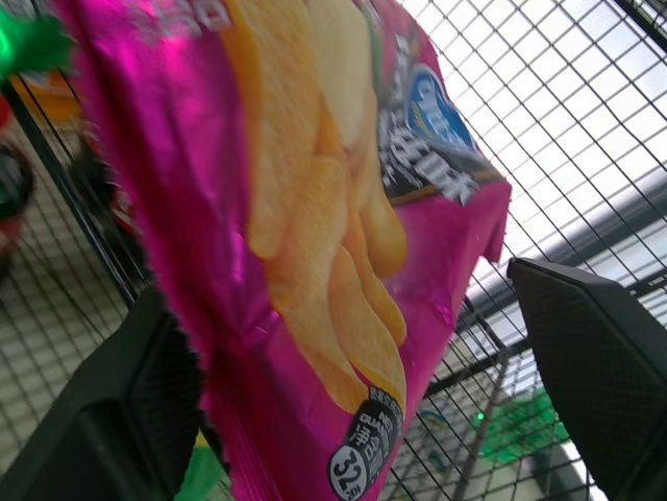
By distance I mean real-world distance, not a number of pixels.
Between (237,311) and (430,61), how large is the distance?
0.153 metres

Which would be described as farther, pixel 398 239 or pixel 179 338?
pixel 398 239

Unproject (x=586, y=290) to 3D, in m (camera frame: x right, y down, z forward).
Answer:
(0.047, 0.008, 0.074)

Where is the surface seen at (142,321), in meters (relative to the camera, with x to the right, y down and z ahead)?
(-0.031, 0.012, 0.068)

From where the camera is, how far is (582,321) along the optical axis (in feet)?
0.241

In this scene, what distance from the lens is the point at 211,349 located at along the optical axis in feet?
0.211

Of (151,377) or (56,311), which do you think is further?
(56,311)

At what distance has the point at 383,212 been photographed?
0.111 m

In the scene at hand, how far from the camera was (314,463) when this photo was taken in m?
0.068

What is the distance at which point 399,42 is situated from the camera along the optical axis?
0.505ft

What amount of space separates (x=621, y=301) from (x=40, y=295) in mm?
334

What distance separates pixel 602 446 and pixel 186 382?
7.2 centimetres

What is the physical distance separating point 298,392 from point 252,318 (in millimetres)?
15

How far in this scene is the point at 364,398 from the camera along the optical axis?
0.081m

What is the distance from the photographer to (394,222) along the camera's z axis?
0.372 feet

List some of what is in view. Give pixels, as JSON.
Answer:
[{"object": "bag", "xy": [312, 208]}]

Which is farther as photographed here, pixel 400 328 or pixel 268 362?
pixel 400 328

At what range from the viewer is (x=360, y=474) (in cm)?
7.5
